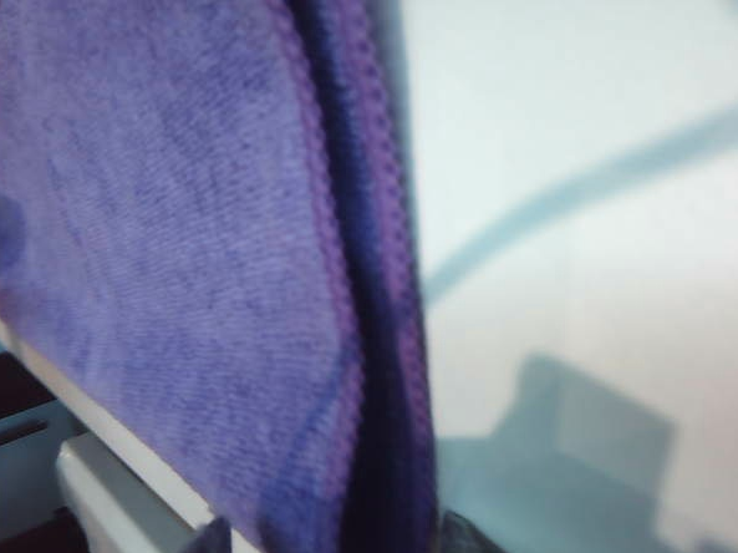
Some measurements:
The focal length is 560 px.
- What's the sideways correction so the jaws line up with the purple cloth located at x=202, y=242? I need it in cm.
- Close to 4 centimeters to the left.
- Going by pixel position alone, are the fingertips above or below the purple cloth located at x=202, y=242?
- In the image, the fingertips are below the purple cloth located at x=202, y=242.
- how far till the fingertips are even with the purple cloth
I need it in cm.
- About 5 centimeters.
